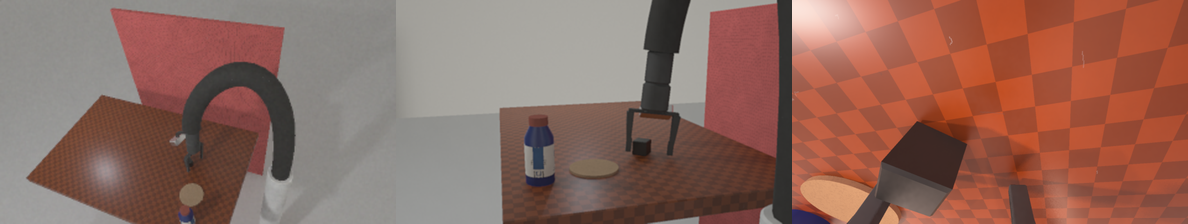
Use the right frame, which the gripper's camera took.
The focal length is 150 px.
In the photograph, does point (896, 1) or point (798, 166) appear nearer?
point (896, 1)

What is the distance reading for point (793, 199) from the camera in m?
0.150

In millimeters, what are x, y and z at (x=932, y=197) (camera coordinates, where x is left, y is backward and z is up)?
(24, -63, -36)

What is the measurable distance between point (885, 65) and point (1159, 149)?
0.134m

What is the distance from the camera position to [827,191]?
0.125 metres

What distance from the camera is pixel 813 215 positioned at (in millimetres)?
166

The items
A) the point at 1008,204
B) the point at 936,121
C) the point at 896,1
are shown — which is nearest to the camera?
the point at 896,1

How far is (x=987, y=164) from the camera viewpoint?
0.301 ft

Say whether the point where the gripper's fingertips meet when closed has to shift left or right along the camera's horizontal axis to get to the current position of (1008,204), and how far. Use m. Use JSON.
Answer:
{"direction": "right", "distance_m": 0.037}

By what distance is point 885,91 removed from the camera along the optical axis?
7.1cm

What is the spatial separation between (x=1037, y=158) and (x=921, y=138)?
0.063 meters

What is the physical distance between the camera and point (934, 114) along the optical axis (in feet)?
0.248

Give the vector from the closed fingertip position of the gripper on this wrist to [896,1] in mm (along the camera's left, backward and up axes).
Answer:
(9, 41, 85)

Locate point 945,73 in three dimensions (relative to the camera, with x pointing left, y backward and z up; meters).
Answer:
(0.019, -0.063, 0.016)

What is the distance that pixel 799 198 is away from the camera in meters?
0.147

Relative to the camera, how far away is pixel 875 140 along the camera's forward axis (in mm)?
91

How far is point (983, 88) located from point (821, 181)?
15.3 cm

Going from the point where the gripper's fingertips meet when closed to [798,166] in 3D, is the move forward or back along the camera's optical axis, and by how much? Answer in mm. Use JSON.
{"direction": "forward", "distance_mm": 23}

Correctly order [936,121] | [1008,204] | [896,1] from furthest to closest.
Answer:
1. [1008,204]
2. [936,121]
3. [896,1]

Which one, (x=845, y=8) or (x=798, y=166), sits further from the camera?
(x=798, y=166)

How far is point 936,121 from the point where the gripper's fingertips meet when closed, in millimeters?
45

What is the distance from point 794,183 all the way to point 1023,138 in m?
0.205

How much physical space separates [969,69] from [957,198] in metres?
0.104

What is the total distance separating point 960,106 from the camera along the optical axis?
7.1 cm

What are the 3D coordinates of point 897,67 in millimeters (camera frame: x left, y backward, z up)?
(40, -64, 19)

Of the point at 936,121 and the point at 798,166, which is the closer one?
the point at 936,121
